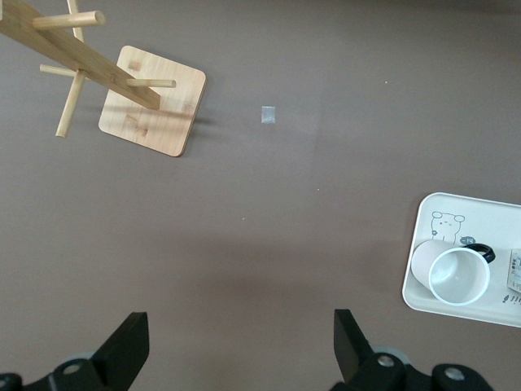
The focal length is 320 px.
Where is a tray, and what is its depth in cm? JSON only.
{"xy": [476, 220], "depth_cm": 56.6}
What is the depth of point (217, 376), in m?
0.607
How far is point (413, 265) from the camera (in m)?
0.570
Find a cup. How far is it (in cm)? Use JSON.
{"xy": [454, 272], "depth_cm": 57.6}
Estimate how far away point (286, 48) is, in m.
0.557
